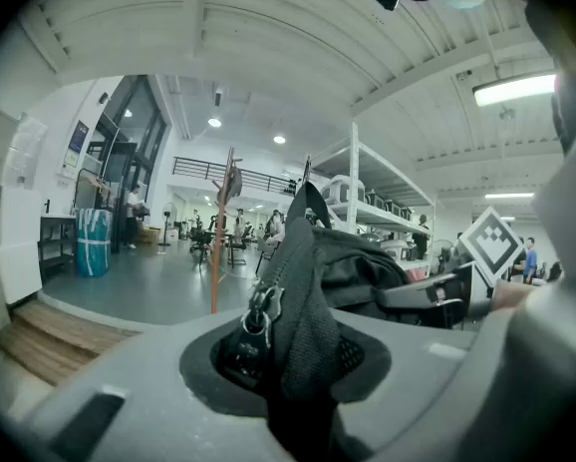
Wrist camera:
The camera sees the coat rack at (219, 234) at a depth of 0.88 metres.
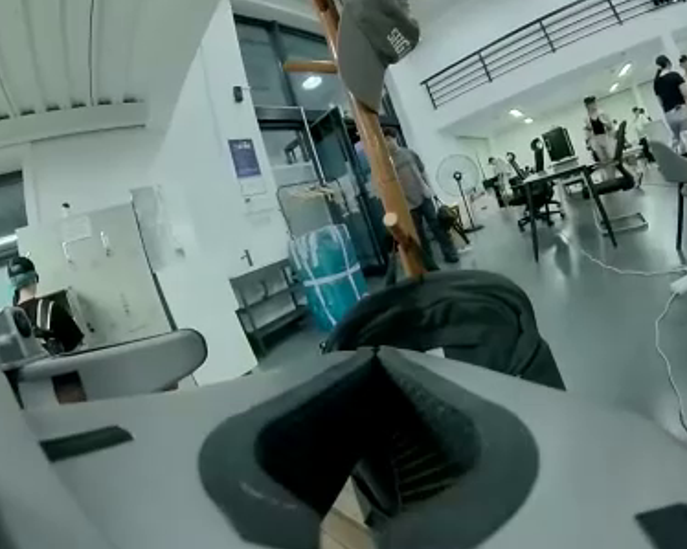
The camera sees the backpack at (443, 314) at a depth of 0.32 metres.
